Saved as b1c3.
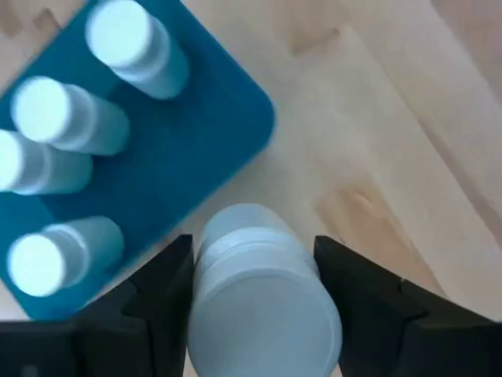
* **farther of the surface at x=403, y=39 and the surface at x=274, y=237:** the surface at x=403, y=39
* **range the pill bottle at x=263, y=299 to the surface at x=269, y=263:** 7 millimetres
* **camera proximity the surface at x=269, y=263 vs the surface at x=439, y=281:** the surface at x=269, y=263
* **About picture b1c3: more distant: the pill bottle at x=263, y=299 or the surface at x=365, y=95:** the surface at x=365, y=95
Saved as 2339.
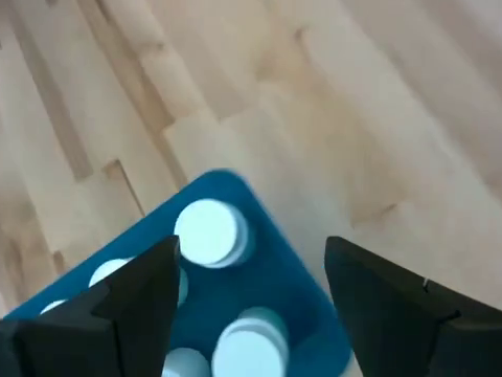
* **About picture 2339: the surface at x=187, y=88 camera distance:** 223 millimetres
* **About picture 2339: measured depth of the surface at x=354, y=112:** 211 millimetres
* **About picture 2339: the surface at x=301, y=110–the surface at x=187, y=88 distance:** 76 millimetres
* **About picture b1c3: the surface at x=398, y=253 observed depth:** 218 millimetres
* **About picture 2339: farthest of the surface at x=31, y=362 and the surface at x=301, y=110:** the surface at x=301, y=110
